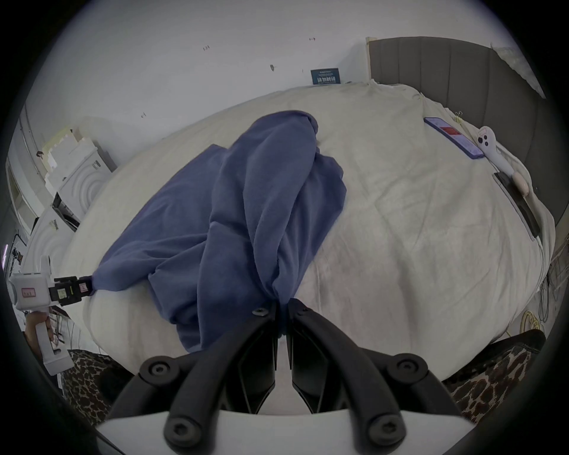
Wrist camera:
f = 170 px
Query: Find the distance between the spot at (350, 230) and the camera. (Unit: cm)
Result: I'd estimate 15.5 centimetres.
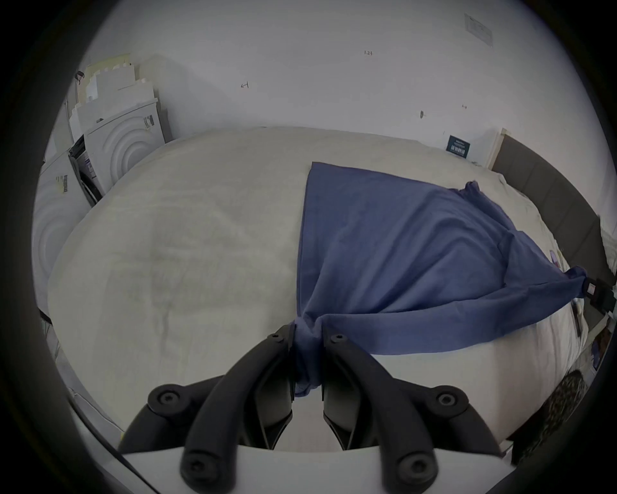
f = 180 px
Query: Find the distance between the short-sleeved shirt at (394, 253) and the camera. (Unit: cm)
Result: I'd estimate 22.4 centimetres.
